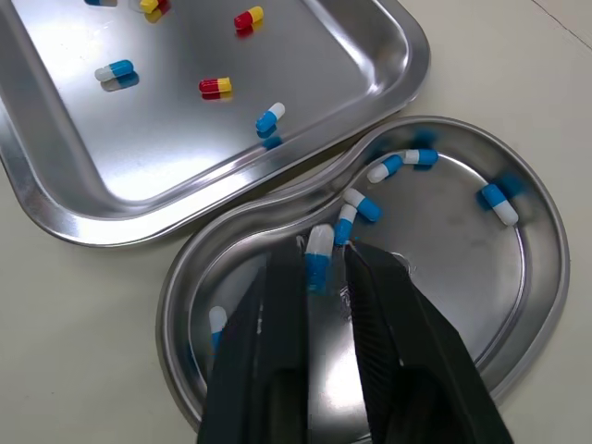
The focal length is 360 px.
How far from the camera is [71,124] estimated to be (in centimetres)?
19.0

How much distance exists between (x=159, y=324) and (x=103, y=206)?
2.83 inches

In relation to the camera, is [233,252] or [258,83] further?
[258,83]

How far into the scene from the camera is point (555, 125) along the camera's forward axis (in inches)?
8.27

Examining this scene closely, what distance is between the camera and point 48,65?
0.203 m

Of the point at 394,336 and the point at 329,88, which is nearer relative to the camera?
the point at 394,336

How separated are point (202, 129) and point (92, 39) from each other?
0.094 m

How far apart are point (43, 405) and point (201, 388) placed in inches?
2.59

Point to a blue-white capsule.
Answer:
(318, 247)

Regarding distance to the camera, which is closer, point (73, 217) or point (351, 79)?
point (73, 217)

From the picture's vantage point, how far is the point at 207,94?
7.93 inches

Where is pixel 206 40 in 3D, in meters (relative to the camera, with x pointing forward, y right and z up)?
(0.217, -0.055, 0.111)

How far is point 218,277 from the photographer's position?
0.160 meters

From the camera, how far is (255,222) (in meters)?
0.160

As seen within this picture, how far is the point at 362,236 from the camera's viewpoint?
17.3cm

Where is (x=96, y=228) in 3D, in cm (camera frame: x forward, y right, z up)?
(14.4, -8.0, -0.2)

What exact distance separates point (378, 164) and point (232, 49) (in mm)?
114

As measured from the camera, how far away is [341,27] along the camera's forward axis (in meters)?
0.224
